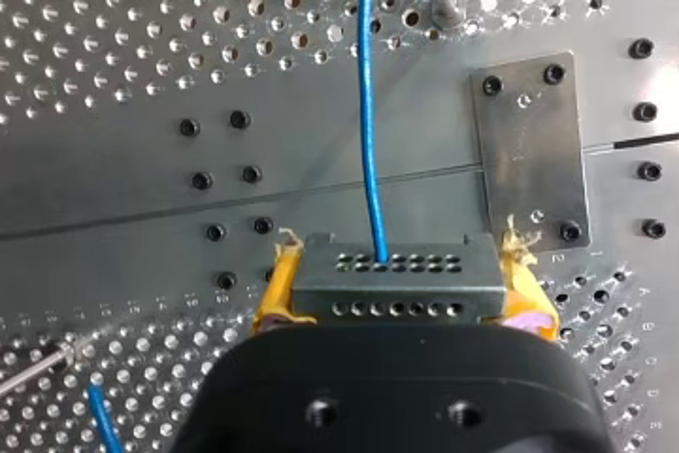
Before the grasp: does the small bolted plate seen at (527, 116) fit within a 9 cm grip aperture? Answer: Yes.
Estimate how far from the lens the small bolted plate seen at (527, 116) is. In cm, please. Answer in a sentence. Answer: The range from the camera to the small bolted plate seen at (527, 116) is 29 cm.
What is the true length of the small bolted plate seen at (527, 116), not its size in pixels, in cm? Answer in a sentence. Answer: In the real world, the longest dimension of the small bolted plate seen at (527, 116) is about 10 cm.
